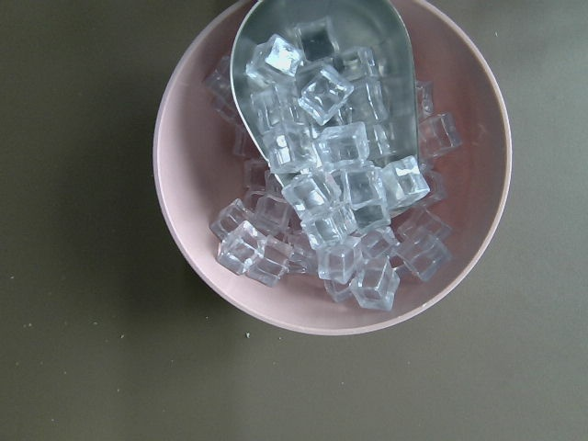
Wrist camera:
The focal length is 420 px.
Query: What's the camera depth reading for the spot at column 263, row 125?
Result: approx. 240 mm
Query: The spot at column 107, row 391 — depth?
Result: approx. 338 mm
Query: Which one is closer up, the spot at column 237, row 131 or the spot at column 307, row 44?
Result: the spot at column 307, row 44
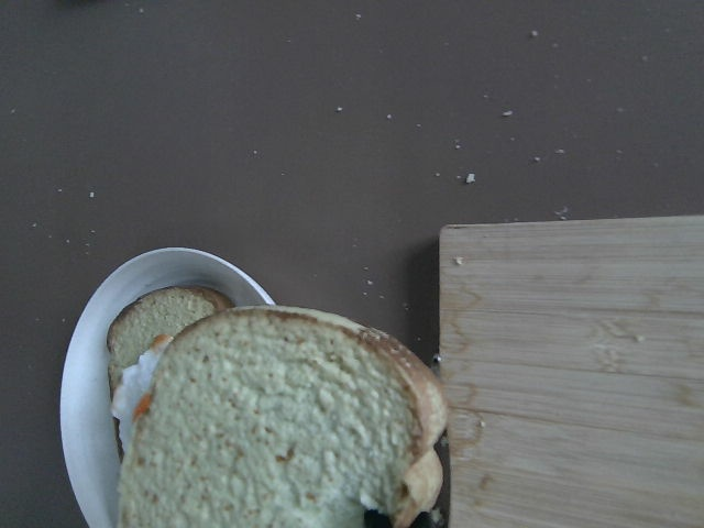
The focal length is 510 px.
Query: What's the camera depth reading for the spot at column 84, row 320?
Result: approx. 349 mm
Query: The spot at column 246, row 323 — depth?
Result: approx. 164 mm
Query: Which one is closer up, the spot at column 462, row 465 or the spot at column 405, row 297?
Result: the spot at column 462, row 465
